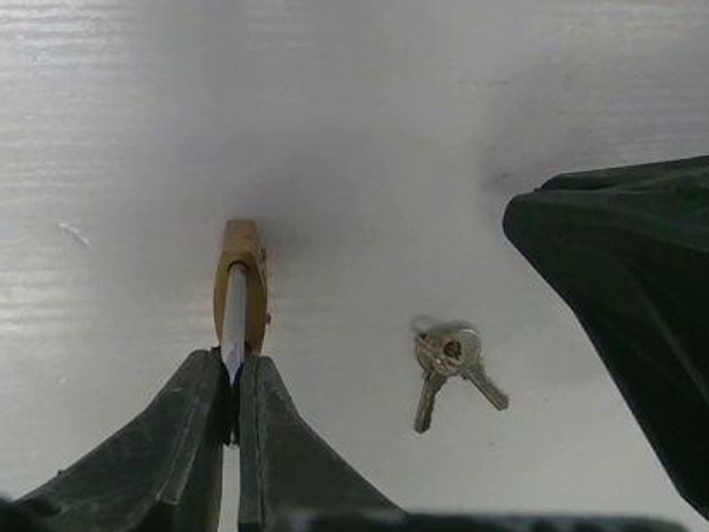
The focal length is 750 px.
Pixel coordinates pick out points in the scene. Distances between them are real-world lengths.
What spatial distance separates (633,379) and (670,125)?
0.087 m

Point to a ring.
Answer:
(449, 361)

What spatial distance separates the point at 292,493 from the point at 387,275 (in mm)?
135

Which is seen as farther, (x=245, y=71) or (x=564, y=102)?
(x=564, y=102)

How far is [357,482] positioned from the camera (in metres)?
0.083

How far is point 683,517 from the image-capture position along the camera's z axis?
261 mm

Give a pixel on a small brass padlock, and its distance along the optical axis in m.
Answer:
[240, 275], 0.169 m

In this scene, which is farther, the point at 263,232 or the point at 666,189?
the point at 263,232

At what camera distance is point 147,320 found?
200 mm

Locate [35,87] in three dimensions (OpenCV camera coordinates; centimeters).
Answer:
(-7.8, -4.4, 17.5)

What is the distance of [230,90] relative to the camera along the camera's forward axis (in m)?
0.186

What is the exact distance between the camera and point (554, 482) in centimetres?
24.6

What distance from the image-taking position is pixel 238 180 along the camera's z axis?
0.193m

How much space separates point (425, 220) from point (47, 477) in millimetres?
132

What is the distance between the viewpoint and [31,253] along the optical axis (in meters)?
0.187

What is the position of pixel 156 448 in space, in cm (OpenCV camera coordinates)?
(-2.5, 2.3, 9.1)

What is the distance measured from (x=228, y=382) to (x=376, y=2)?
108 mm

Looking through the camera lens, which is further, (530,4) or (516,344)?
(516,344)

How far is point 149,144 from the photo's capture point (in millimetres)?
185
